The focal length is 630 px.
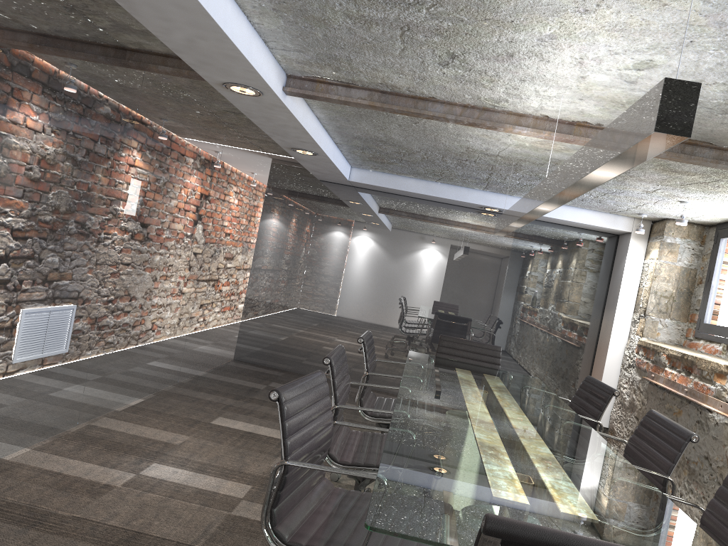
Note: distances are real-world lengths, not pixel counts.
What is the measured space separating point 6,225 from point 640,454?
2979mm

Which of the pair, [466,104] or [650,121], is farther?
[466,104]

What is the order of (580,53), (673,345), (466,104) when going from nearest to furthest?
(580,53) < (466,104) < (673,345)

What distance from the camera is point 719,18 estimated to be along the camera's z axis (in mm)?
1829

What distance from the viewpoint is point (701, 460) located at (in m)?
4.00

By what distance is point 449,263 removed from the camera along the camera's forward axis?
640 centimetres

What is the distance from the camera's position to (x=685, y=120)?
127 centimetres

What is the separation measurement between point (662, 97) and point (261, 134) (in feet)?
14.3

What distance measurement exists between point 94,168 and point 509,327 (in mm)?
4284

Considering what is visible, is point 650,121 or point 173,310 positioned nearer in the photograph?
point 650,121

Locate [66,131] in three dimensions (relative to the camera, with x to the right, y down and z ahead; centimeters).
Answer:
(-143, -68, 303)

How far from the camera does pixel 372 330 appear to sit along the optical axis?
255 inches

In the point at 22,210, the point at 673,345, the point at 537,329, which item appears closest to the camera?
the point at 22,210

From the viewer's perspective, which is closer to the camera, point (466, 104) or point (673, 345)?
point (466, 104)

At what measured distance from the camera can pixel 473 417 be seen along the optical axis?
2.63 metres

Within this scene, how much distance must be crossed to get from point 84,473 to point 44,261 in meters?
1.04

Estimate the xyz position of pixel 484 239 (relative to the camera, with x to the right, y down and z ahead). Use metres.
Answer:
(1.22, -0.34, 6.37)

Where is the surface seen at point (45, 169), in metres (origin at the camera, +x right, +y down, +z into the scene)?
(-1.48, -0.48, 2.92)

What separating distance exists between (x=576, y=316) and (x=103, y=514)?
4.85 m

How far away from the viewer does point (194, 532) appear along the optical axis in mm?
2658

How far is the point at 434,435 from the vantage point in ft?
7.24

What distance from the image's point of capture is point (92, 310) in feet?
11.8

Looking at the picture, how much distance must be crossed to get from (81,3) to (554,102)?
2.18 meters
